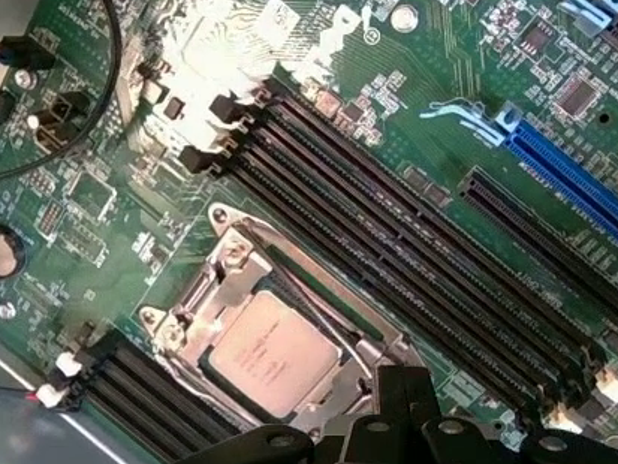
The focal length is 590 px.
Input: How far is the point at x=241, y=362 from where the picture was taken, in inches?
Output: about 8.8 inches
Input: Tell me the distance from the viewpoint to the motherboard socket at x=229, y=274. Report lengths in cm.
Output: about 21.5 centimetres
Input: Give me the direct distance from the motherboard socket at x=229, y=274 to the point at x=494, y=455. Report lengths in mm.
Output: about 135 millimetres
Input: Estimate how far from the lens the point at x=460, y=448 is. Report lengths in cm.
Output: about 9.8 centimetres
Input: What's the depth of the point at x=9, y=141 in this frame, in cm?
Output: about 23.5 centimetres
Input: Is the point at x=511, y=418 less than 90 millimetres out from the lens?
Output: no
